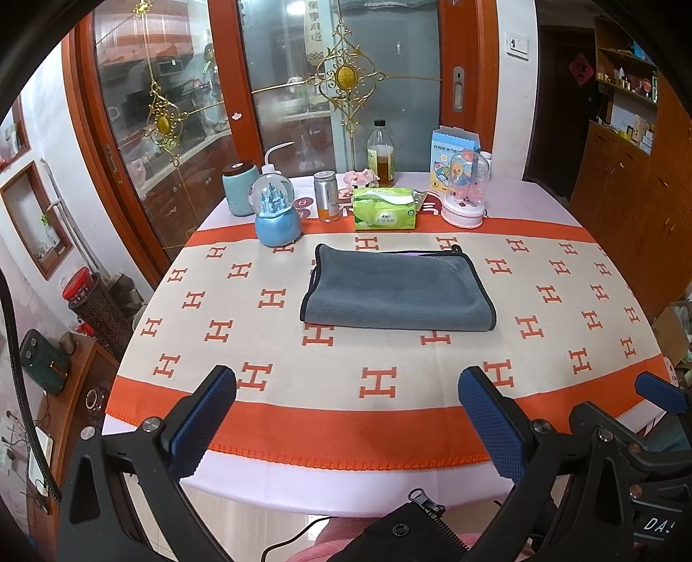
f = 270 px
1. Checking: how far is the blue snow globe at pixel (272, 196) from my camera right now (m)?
0.501m
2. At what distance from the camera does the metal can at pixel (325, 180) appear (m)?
0.545m
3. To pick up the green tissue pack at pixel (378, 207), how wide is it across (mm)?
132mm
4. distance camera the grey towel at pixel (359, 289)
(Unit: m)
0.436m
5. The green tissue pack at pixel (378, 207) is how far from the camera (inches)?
20.9in
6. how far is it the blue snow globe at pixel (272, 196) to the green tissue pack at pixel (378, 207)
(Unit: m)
0.219m
